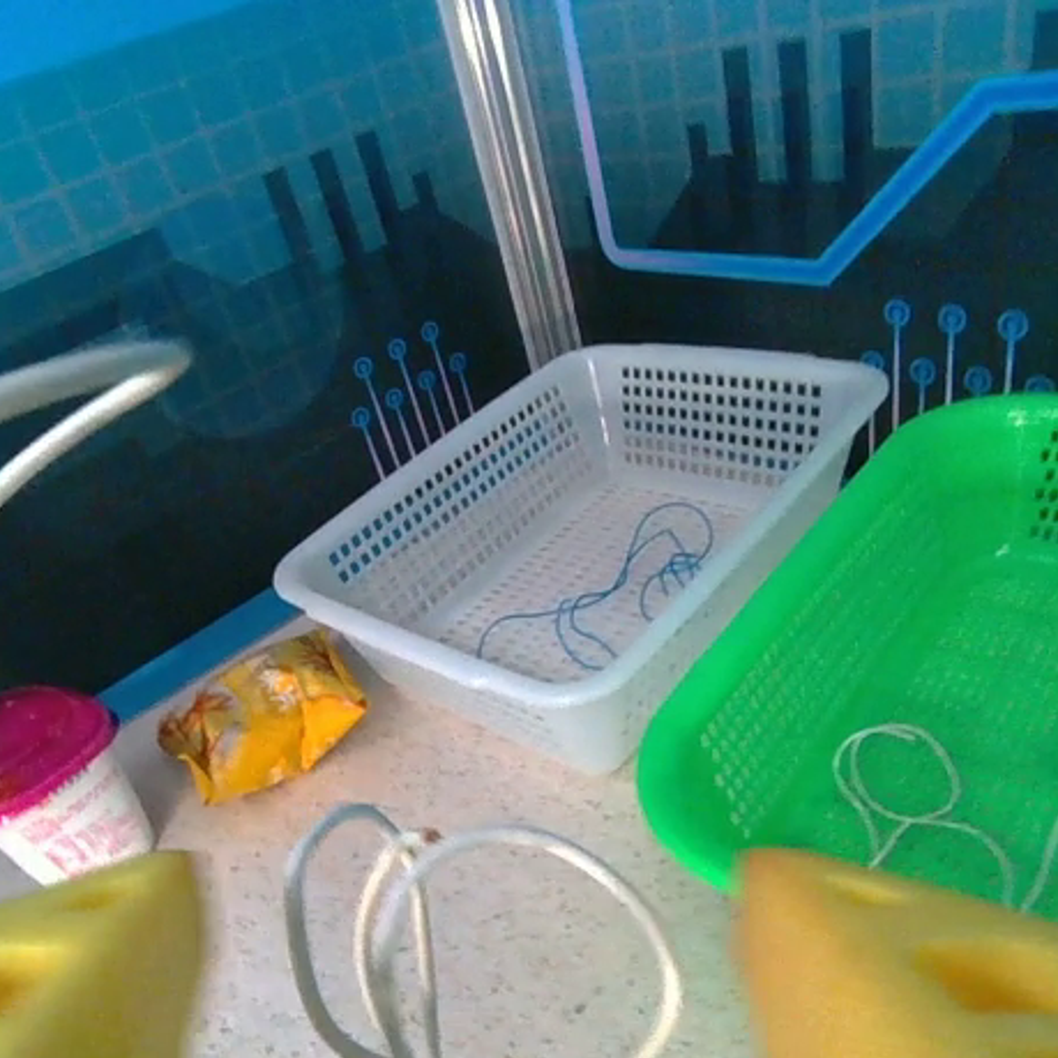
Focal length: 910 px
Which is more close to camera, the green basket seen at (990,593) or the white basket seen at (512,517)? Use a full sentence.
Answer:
Of the two, the green basket seen at (990,593) and the white basket seen at (512,517), the one nearest the camera is the green basket.
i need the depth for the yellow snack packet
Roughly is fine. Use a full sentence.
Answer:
The distance from the camera to the yellow snack packet comes out to 55 cm.
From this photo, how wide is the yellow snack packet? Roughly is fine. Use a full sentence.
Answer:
To grasp the yellow snack packet, the gripper must open about 12 cm.
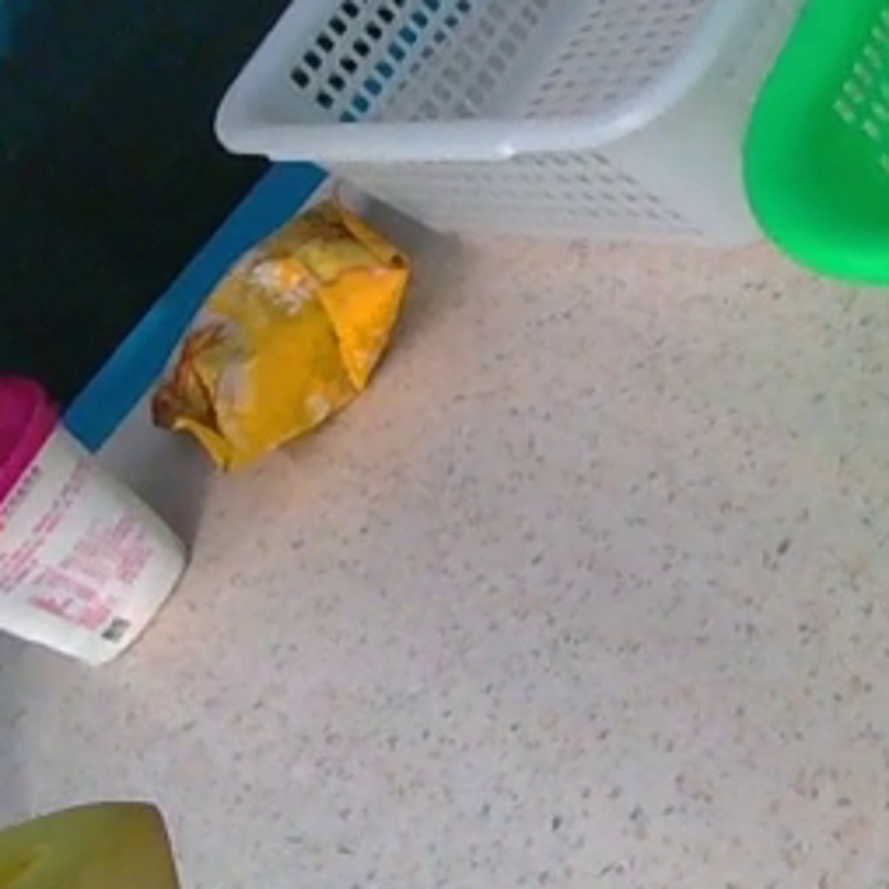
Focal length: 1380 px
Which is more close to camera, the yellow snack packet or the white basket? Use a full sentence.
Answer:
Of the two, the yellow snack packet and the white basket, the one nearest the camera is the yellow snack packet.
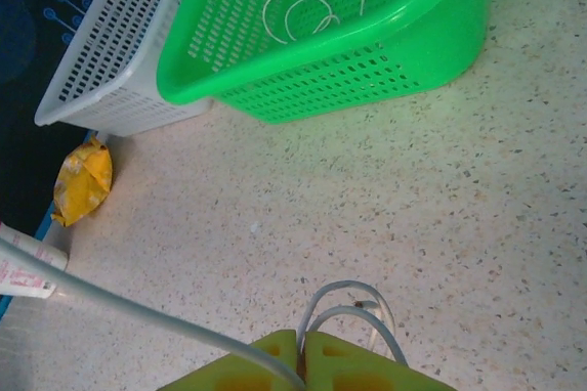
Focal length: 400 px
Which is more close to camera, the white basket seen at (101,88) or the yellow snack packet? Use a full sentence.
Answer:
Of the two, the white basket seen at (101,88) and the yellow snack packet, the one nearest the camera is the white basket.
